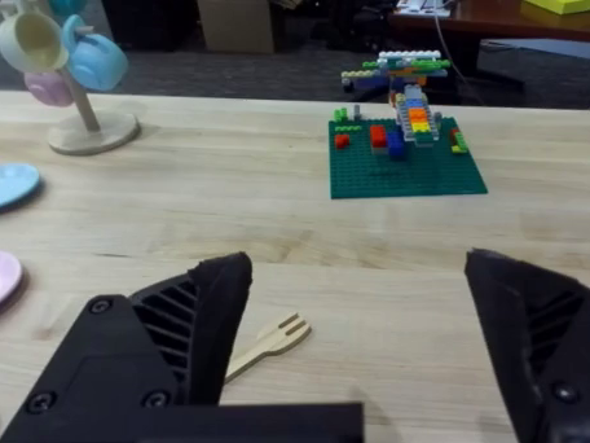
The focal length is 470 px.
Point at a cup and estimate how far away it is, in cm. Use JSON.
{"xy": [97, 64], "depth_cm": 49.4}
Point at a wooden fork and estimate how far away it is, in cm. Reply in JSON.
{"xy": [285, 334], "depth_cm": 34.7}
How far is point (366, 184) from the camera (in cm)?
49.1
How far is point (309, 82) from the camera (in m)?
2.814
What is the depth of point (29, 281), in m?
0.391
